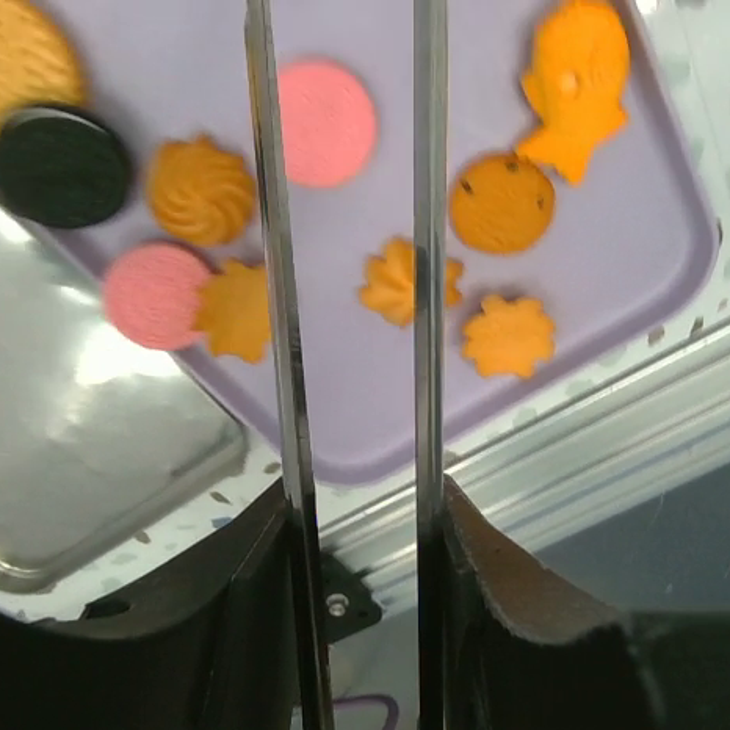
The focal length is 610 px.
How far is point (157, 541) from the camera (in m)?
0.34
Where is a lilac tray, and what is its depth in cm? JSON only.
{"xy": [628, 249], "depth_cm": 26.6}
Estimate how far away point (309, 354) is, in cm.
27.9
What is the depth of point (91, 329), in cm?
26.5
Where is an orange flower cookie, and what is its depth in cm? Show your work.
Pixel: (509, 337)
Opposite edges: (463, 334), (551, 339)
Size in the image = √((551 - 463)² + (339 - 334)²) = 88 px
Physical size ≈ 3.9 cm
Depth = focal length × physical size / size in the image = 610 × 3.9 / 88 = 27.0 cm
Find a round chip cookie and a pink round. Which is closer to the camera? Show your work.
Round chip cookie: at (503, 199), depth ≈ 24.0 cm
Pink round: at (328, 113), depth ≈ 21.6 cm
Compare the depths: 21.6 < 24.0
Closer: pink round
